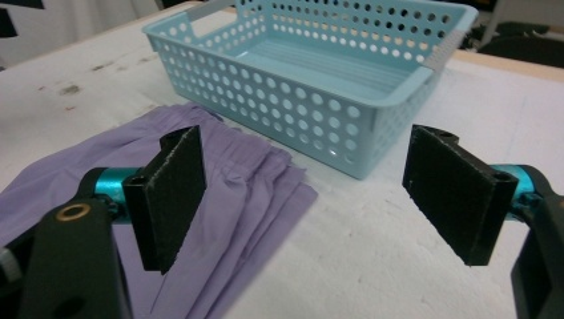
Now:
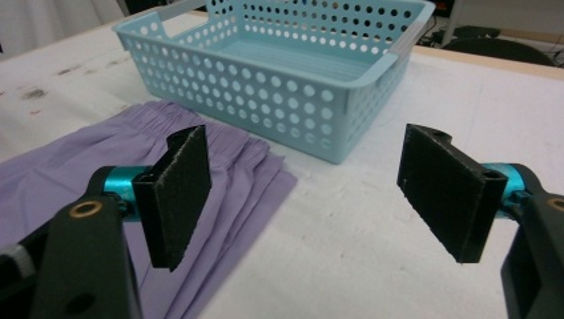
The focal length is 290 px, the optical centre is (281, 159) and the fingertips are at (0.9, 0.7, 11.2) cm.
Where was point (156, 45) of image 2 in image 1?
[183, 48]
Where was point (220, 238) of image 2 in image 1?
[236, 252]
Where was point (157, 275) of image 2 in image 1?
[174, 286]
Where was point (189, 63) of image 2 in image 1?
[214, 67]
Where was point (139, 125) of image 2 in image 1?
[163, 129]
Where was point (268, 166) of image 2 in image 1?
[288, 179]
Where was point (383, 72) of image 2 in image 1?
[416, 89]
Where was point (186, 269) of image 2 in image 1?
[203, 281]
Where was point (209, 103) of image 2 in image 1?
[233, 107]
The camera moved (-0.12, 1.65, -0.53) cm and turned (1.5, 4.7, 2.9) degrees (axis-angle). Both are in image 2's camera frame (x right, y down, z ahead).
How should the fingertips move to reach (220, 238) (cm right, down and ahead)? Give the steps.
In image 1: (236, 252)
Lens distortion: small
Without the rotation = (236, 252) rotated by (-1.5, -4.7, -2.9) degrees = (216, 265)
Shift in y = 265 - 238 = 27 px
Pixels from centre = 265 - 159 = 106 px
Depth = (focal length × move down - pixels from centre × move ahead) / shift = (290 × 1.65 - 106 × (-0.53)) / 27 = (478.5 - (-56.18)) / 27 = 534.68 / 27 = 19.8 cm
Right of the camera = (x - centre x) × depth / focal length = (220 - 281) × 19.8 / 290 = -4.2 cm
Down from the camera = (y - centre y) × depth / focal length = (238 - 159) × 19.8 / 290 = 5.4 cm
Offset = (right, down, depth) - fingertips = (-4.2, 5.4, 19.8) - (0.9, 0.7, 11.2) = (-5.1, 4.7, 8.6) cm
Between the fingers? no
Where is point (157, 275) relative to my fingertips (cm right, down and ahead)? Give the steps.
In image 1: (174, 286)
Lens distortion: small
Without the rotation = (174, 286) rotated by (-1.5, -4.7, -2.9) degrees = (152, 306)
Shift in y = 306 - 275 = 31 px
Pixels from centre = 306 - 159 = 147 px
Depth = (focal length × move down - pixels from centre × move ahead) / shift = (290 × 1.65 - 147 × (-0.53)) / 31 = (478.5 - (-77.91)) / 31 = 556.41 / 31 = 17.9 cm
Right of the camera = (x - centre x) × depth / focal length = (157 - 281) × 17.9 / 290 = -7.7 cm
Down from the camera = (y - centre y) × depth / focal length = (275 - 159) × 17.9 / 290 = 7.2 cm
Offset = (right, down, depth) - fingertips = (-7.7, 7.2, 17.9) - (0.9, 0.7, 11.2) = (-8.6, 6.5, 6.7) cm
Between the fingers? no
